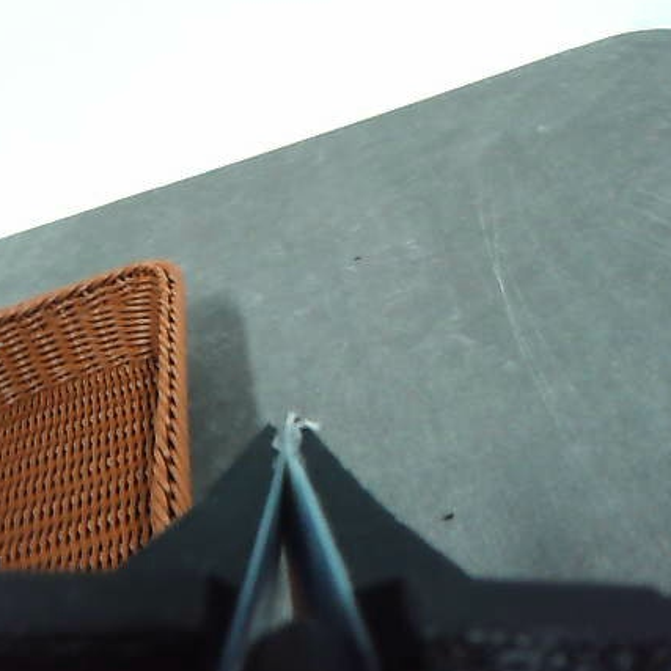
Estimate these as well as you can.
Tell me how much farther the gripper must advance to line up with the basket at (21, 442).
=> 258 millimeters
Before grasping the basket, what lateral and vertical alignment move is needed?
=> 165 millimeters to the left; 163 millimeters down
